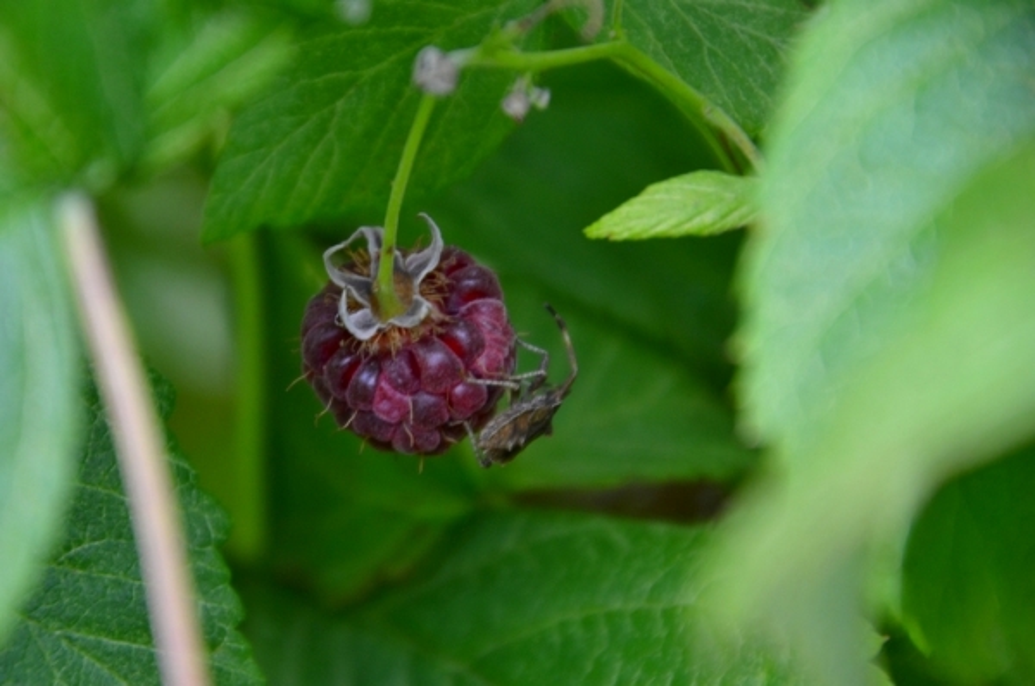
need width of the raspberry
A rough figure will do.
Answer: approximately 16 mm
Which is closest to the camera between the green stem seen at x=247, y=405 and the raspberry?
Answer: the raspberry
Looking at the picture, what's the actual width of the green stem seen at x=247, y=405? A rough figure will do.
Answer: approximately 3 mm
